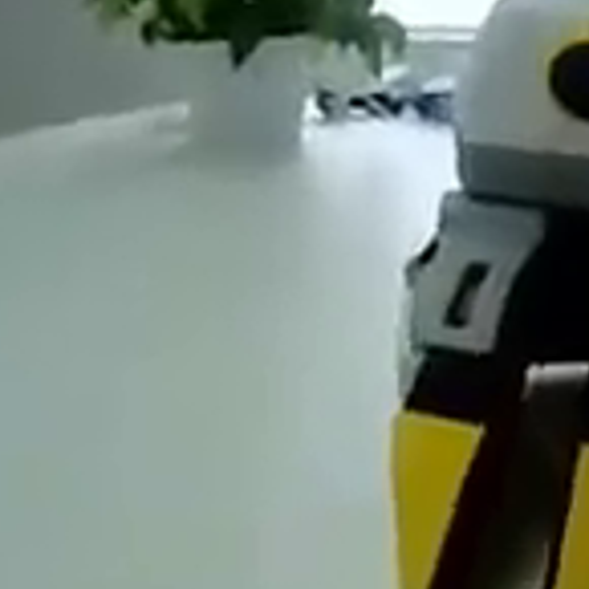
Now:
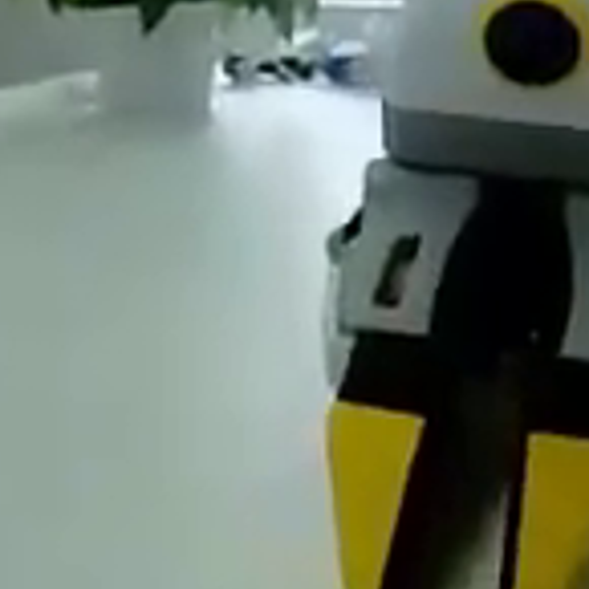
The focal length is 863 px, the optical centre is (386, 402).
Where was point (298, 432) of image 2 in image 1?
[366, 446]
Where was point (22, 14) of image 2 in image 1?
[115, 45]
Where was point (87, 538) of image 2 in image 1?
[160, 540]
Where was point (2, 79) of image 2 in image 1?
[96, 107]
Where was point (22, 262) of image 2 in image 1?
[111, 285]
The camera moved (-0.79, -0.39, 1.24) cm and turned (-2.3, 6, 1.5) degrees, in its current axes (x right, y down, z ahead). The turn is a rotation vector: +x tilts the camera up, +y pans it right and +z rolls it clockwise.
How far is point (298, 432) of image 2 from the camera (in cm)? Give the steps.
In image 1: (366, 446)
Lens distortion: small
Corrected for the turn = (366, 446) rotated by (2.3, -6, -1.5) degrees = (276, 413)
Shift in x = 276 − 298 = -22 px
Pixels from centre = 276 − 386 = -110 px
Depth = (focal length × move right − pixels from centre × move ahead) ÷ shift = (863 × (-0.79) − (-110) × 1.24) ÷ (-22) = (-681.77 − (-136.4)) ÷ (-22) = -545.37 ÷ (-22) = 24.8 cm
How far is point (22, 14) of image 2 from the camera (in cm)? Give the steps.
In image 1: (115, 45)
Lens distortion: too large to triangulate
Depth by eye ≈ 221.9 cm
